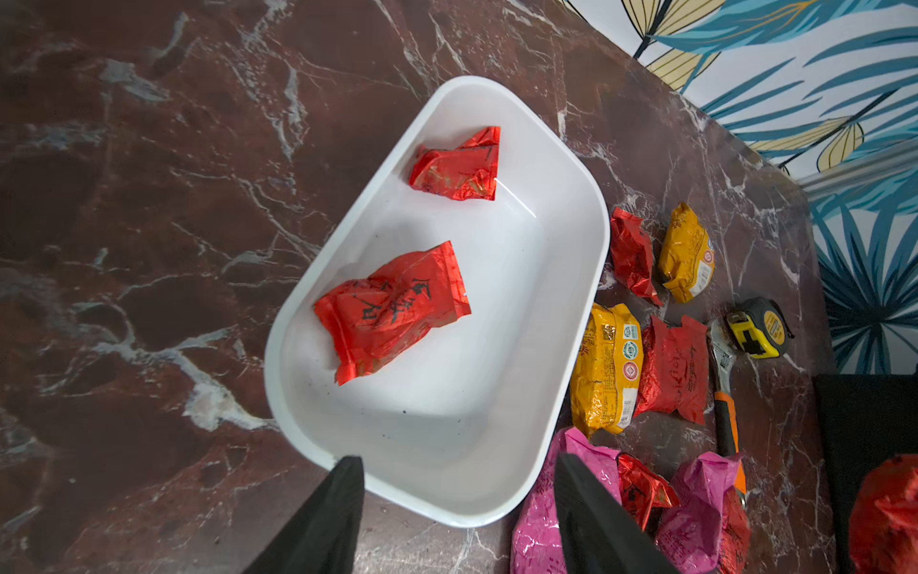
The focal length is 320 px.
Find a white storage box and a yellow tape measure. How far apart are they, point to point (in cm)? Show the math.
White storage box: pixel (447, 423), depth ~ 23.5 cm
Yellow tape measure: pixel (757, 321), depth ~ 40.4 cm
Difference in the image plane ~ 38.8 cm
Depth difference = 40.4 - 23.5 = 16.9 cm
Total distance = sqrt(difference in the image plane**2 + depth difference**2) = sqrt(38.8**2 + 16.9**2) = 42.3 cm
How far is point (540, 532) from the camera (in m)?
0.23
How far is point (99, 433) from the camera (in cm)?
15.7
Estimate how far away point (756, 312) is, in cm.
40.8
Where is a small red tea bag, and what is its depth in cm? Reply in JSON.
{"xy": [457, 174], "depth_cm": 24.1}
